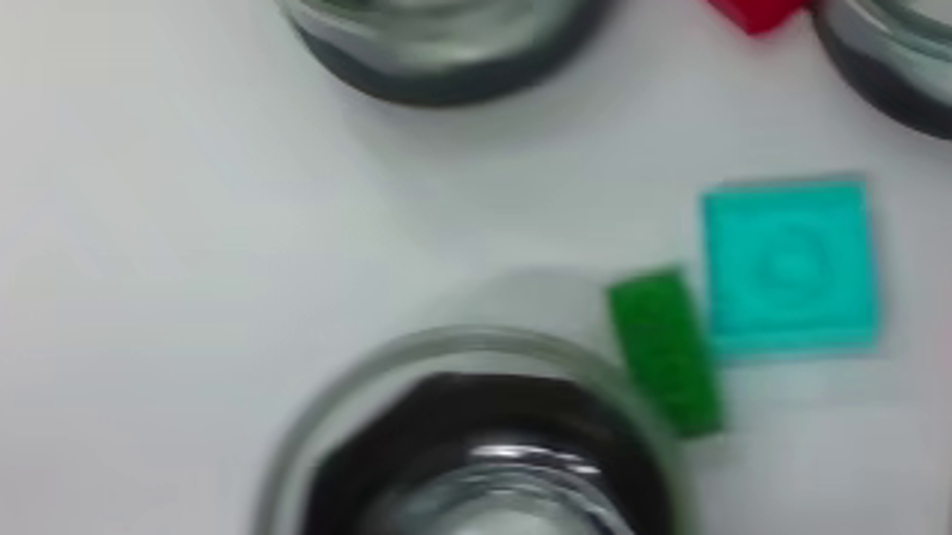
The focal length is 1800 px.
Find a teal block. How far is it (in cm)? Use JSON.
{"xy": [789, 245], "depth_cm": 36.2}
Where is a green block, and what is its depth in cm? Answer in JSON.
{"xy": [653, 310], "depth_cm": 36.2}
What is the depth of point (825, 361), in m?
0.357
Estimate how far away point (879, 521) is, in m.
0.343
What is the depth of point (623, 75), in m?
0.393
